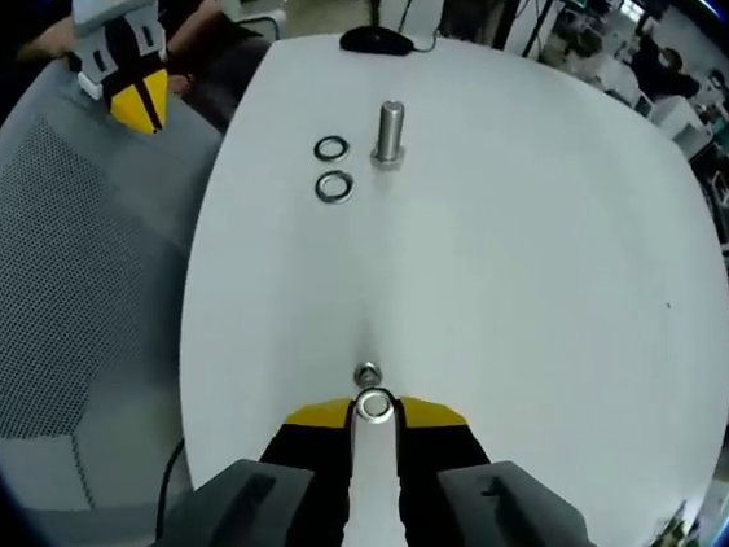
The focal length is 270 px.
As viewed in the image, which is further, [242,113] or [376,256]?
[242,113]

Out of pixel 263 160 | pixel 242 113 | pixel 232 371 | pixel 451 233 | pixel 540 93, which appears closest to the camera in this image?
pixel 232 371

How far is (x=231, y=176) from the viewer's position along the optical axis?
248 mm

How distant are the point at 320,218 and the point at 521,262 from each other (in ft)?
0.603

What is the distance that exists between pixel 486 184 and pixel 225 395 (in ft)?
1.000

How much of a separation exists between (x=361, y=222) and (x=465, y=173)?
0.118 meters

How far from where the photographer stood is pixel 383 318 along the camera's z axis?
8.12 inches

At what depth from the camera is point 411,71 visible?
0.992 ft

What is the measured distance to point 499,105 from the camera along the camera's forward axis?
0.939 feet

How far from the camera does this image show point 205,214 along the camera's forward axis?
0.235 m

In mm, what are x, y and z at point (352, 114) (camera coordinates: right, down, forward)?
(-13, -178, 271)

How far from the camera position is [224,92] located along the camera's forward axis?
0.621 meters

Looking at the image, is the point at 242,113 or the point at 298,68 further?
the point at 298,68

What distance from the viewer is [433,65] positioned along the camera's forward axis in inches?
12.24

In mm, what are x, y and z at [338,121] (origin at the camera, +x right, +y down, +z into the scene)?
(-28, -167, 268)

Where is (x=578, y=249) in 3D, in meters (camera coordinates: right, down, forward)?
(0.226, -0.027, 0.226)

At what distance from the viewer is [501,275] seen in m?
0.217

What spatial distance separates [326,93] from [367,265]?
230mm

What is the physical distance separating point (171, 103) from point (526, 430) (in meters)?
0.462

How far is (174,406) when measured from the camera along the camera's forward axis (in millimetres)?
206

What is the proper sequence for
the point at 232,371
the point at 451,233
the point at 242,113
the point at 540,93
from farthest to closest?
1. the point at 540,93
2. the point at 242,113
3. the point at 451,233
4. the point at 232,371

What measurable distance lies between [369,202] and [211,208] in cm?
15.6

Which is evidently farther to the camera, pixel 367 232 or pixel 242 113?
pixel 242 113
